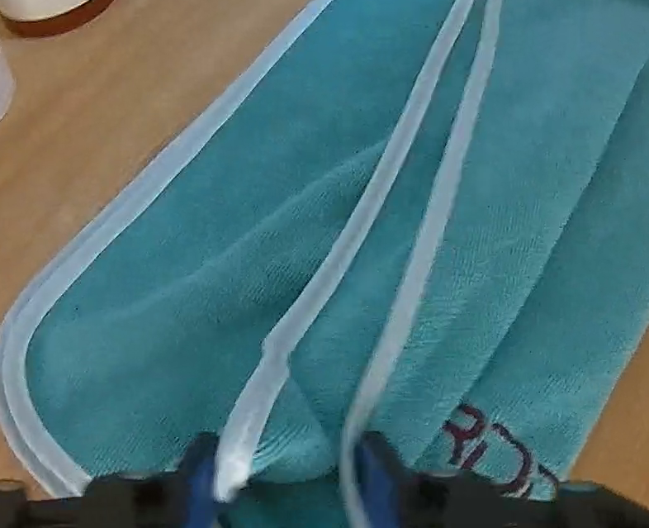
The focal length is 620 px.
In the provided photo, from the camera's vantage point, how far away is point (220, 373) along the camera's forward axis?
187 mm

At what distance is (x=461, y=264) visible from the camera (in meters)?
0.199

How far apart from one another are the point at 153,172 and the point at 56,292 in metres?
0.058

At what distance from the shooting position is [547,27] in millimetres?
256

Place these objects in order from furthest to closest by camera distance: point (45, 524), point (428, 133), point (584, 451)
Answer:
point (428, 133), point (584, 451), point (45, 524)

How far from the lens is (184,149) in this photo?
229 millimetres

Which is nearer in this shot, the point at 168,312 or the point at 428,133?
the point at 168,312

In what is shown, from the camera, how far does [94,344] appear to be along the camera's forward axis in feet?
0.629

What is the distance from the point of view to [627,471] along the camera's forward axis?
179 mm

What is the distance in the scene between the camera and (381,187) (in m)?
0.214

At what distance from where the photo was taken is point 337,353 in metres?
0.184

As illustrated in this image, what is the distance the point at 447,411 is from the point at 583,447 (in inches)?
1.98

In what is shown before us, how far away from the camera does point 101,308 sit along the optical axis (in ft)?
0.649

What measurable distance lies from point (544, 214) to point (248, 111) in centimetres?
11.8

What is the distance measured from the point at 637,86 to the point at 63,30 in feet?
0.866

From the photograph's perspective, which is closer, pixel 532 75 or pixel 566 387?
pixel 566 387

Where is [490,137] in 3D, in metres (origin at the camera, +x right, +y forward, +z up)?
(0.063, 0.224, 0.048)

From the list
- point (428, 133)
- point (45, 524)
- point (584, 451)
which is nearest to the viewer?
point (45, 524)

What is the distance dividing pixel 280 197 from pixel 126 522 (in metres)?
0.152

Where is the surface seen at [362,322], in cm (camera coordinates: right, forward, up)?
(1.2, 18.9, -1.8)

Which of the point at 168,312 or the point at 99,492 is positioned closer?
the point at 99,492

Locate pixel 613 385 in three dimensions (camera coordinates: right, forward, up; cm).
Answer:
(9.7, 19.0, -3.9)

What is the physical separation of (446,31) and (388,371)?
0.508 ft
